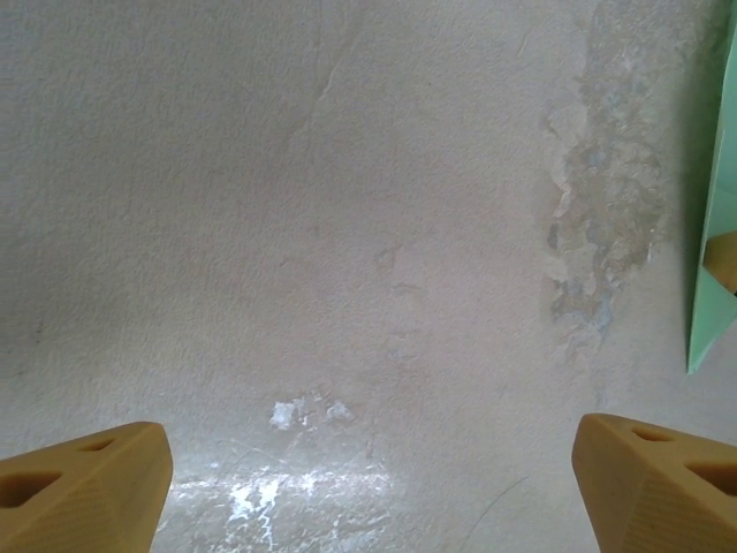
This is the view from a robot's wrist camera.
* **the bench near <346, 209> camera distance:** 148 millimetres
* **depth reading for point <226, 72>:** 127 millimetres
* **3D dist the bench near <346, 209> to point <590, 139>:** 122 millimetres
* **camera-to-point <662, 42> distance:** 211 millimetres
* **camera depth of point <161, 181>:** 123 millimetres
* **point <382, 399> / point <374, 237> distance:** 59 millimetres
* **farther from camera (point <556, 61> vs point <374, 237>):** Point <556, 61>
